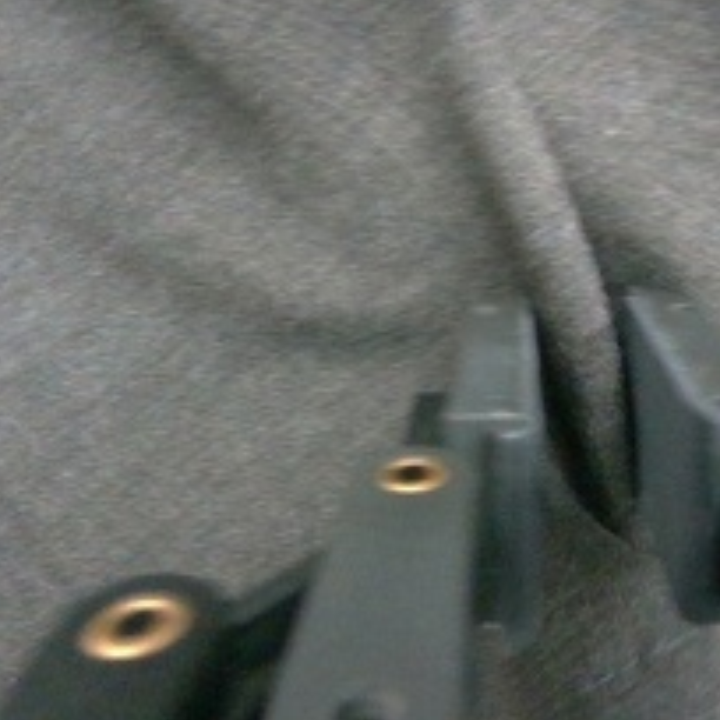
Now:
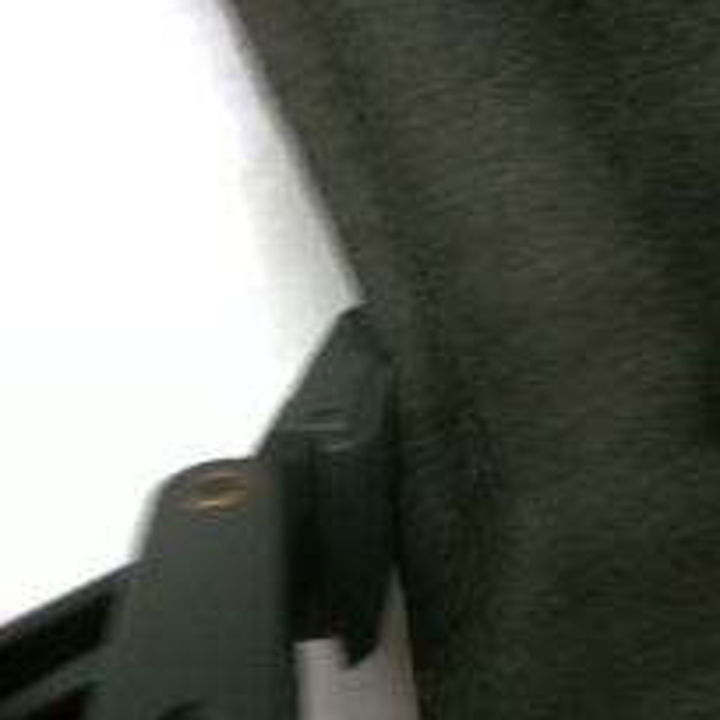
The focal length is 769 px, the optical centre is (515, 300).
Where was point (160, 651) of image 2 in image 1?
on the gripper
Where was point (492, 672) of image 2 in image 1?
out of view
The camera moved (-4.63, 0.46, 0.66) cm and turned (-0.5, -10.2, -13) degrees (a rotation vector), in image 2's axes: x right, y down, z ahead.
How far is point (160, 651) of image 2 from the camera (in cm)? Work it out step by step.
Same point in image 1: it moves with the camera, so can't triangulate
Estimated depth ≈ 5.2 cm
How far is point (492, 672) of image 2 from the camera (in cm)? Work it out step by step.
Same point in image 1: out of view, so can't triangulate
Estimated depth ≈ 9.4 cm
